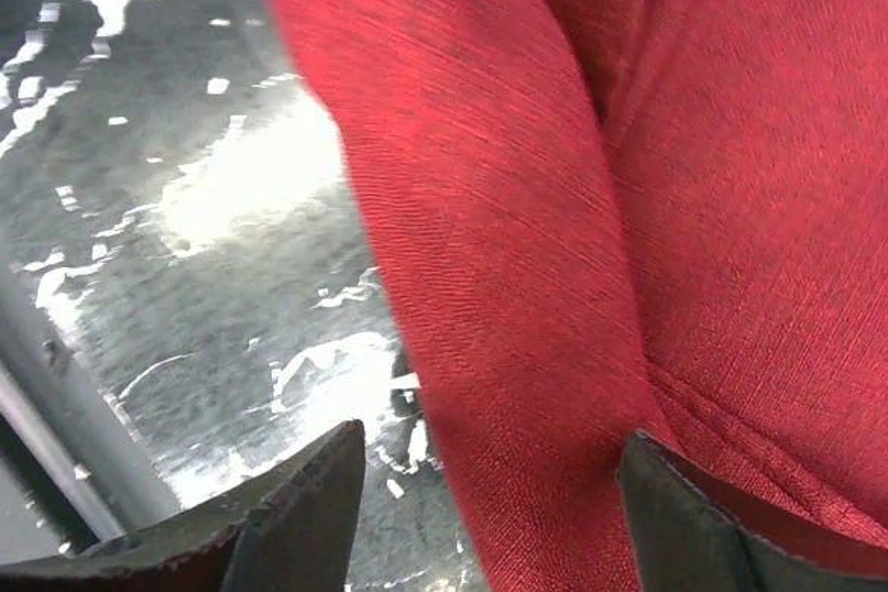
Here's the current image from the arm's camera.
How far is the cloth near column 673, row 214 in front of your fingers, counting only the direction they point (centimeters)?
Looks like 4.6 cm.
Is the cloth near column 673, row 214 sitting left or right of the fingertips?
Looks like right.
